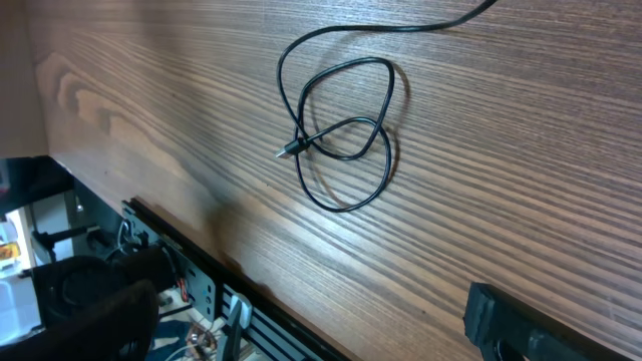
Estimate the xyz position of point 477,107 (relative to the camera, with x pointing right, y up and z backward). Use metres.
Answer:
(0.096, 0.043, -0.195)

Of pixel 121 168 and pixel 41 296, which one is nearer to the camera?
pixel 41 296

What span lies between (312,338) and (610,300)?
0.784ft

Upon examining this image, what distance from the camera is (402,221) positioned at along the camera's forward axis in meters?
0.24

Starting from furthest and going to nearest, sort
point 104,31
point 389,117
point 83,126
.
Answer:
point 83,126
point 104,31
point 389,117

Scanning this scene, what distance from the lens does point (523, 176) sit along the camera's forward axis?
0.19 metres

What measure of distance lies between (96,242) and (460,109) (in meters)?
2.19

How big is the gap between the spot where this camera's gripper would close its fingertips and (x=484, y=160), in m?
0.15

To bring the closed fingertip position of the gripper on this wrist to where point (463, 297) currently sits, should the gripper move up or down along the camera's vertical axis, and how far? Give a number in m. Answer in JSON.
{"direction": "down", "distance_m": 0.048}

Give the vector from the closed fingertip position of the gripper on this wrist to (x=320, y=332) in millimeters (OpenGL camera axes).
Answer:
(3, -118, -229)

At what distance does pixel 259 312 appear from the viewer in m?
0.35

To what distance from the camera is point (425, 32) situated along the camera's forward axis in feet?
0.67

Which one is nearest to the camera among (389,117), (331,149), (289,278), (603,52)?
(603,52)

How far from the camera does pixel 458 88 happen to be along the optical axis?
0.20 meters

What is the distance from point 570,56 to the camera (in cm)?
16.4

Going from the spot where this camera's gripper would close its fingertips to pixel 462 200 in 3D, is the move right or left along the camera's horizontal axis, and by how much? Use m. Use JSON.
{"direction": "right", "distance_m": 0.095}

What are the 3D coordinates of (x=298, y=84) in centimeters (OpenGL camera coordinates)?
(-1.6, 7.9, -27.1)

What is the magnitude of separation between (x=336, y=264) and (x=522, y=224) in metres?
0.15

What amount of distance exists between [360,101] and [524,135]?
0.354ft

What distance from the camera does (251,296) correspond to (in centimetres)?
36.2

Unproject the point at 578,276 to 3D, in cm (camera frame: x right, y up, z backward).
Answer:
(14.8, -5.5, -18.3)

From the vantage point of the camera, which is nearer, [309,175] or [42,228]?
[309,175]

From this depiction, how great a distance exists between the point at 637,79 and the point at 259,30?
0.835 ft

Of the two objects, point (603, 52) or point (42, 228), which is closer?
point (603, 52)

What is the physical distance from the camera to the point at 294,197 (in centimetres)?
30.3

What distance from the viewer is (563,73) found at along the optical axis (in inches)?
6.59

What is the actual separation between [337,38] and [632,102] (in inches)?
6.87
